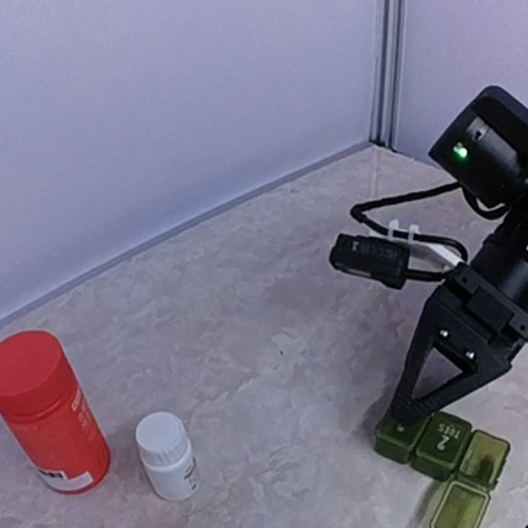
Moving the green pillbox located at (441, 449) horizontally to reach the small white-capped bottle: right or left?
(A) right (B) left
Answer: (B) left
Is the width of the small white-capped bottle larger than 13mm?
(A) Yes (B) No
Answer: (A) Yes
